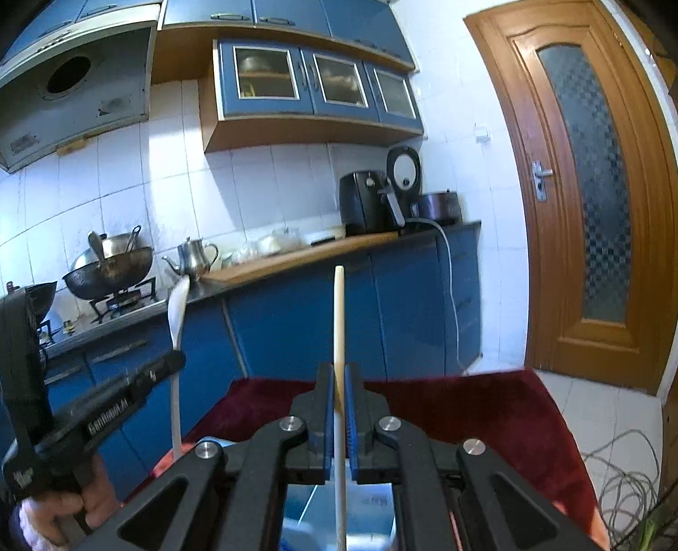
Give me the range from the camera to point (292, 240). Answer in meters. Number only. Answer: 1.038
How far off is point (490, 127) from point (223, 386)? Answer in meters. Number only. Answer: 1.515
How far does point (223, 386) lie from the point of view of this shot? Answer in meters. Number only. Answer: 0.599
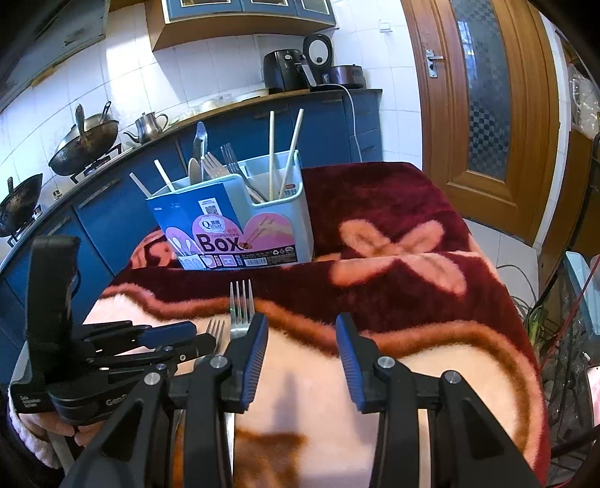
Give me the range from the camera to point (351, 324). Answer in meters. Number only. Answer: 0.108
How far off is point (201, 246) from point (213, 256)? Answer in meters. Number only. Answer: 0.019
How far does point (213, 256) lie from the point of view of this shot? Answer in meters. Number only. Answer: 0.261
